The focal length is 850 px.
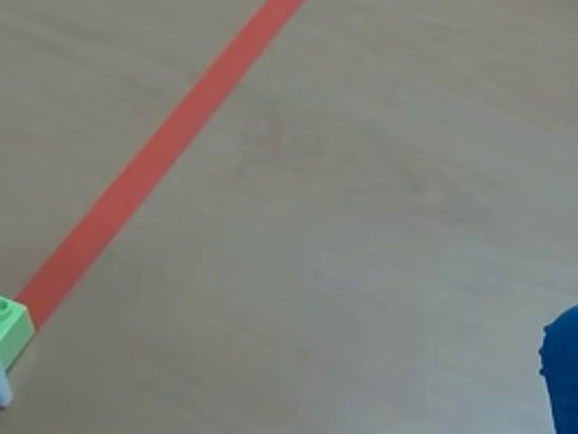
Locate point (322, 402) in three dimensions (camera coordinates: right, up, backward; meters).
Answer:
(0.015, -0.083, -0.375)

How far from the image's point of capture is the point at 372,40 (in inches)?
20.57

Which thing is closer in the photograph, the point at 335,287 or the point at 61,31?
the point at 335,287

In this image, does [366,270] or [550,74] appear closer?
[366,270]

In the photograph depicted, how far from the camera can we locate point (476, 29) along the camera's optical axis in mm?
533

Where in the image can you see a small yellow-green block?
[1,315]

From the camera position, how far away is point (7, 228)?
423 millimetres

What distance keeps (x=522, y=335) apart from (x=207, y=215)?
16.6cm

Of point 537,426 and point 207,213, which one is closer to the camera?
point 537,426

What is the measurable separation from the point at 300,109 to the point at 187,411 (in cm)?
19.3

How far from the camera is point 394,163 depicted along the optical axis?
18.23 inches

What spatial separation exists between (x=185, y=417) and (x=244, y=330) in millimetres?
51

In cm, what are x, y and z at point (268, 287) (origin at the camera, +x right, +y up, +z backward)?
(-1.0, -3.4, -41.0)

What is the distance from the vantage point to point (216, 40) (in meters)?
0.515

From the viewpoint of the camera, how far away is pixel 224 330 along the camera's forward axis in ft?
1.292

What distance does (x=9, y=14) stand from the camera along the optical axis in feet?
1.712

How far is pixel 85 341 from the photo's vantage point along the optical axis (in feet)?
1.267

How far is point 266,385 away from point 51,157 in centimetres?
17.4
